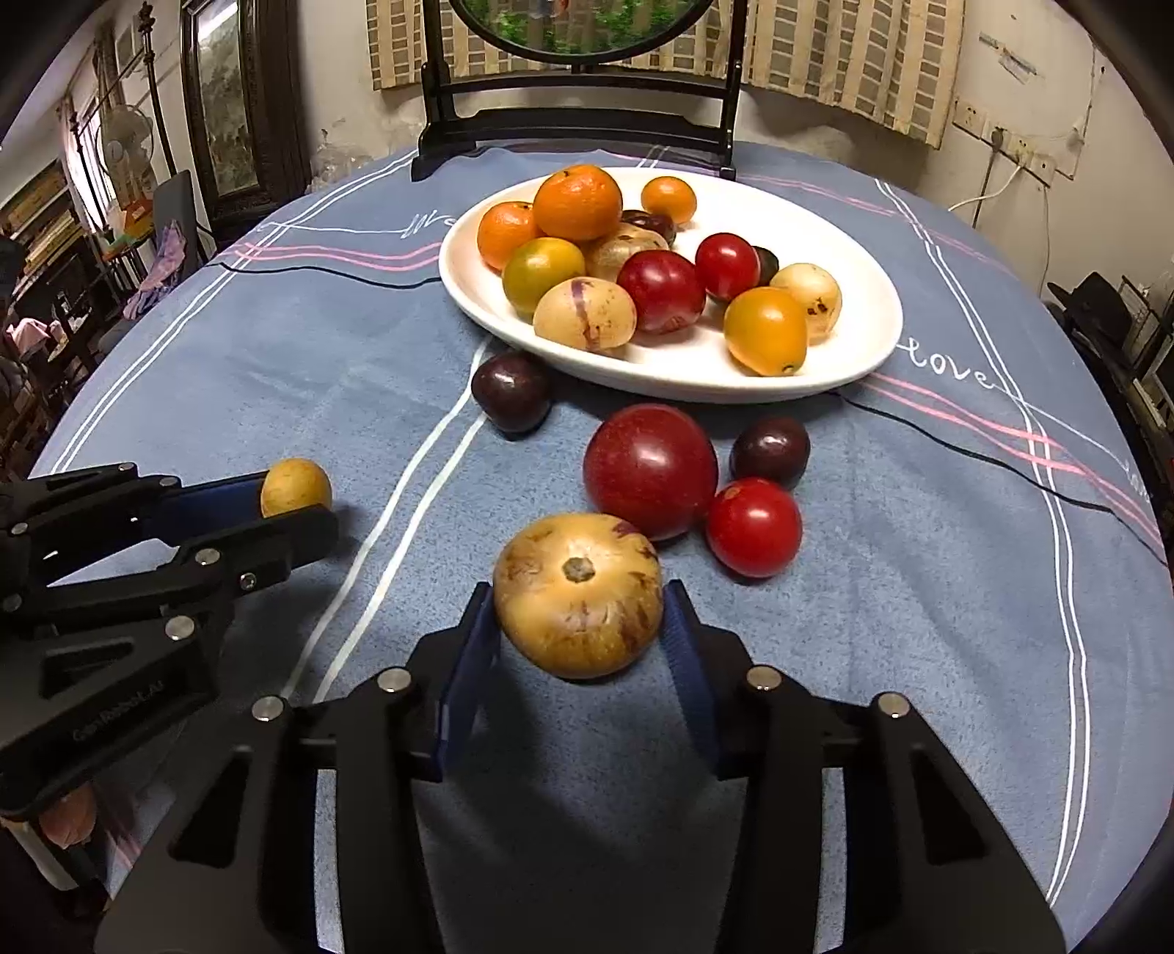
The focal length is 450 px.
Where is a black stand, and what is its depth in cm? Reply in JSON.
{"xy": [450, 133], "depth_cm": 41.7}
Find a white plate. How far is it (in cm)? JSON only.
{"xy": [797, 230], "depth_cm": 25.3}
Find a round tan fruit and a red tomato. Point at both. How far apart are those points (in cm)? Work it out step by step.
Round tan fruit: at (577, 581), depth ≈ 10.8 cm
Red tomato: at (756, 525), depth ≈ 12.3 cm
Offset in the image plane ≈ 5.3 cm
Depth offset = 12.3 − 10.8 = 1.5 cm
Straight-line distance = √(offset in the image plane² + depth offset²) = √(5.3² + 1.5²) = 5.5 cm
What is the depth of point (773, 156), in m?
0.443
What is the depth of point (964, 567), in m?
0.131
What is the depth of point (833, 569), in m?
0.137
